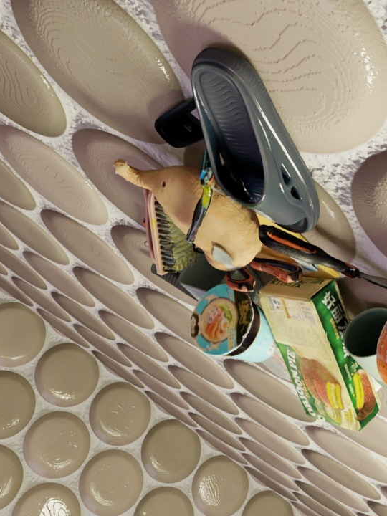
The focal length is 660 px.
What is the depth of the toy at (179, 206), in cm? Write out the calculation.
Edges: (121, 159), (236, 269)
Real span parallel to the image plane ~ 21.5 cm
Span in the image = sqrt((236 - 121)**2 + (269 - 159)**2) = 159 px
Depth = focal length * real span / span in the image = 660 * 21.5 / 159 = 89.2 cm
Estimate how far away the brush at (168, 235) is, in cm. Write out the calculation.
Edges: (148, 190), (175, 273)
Real span parallel to the image plane ~ 13.3 cm
Span in the image = sqrt((175 - 148)**2 + (273 - 190)**2) = 87 px
Depth = focal length * real span / span in the image = 660 * 13.3 / 87 = 100.9 cm
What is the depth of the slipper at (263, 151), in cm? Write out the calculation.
Edges: (205, 48), (302, 233)
Real span parallel to the image plane ~ 23.7 cm
Span in the image = sqrt((302 - 205)**2 + (233 - 48)**2) = 209 px
Depth = focal length * real span / span in the image = 660 * 23.7 / 209 = 74.8 cm
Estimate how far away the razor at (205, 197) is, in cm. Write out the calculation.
Edges: (208, 152), (189, 242)
Real span parallel to the image plane ~ 11.3 cm
Span in the image = sqrt((208 - 189)**2 + (242 - 152)**2) = 92 px
Depth = focal length * real span / span in the image = 660 * 11.3 / 92 = 81.1 cm
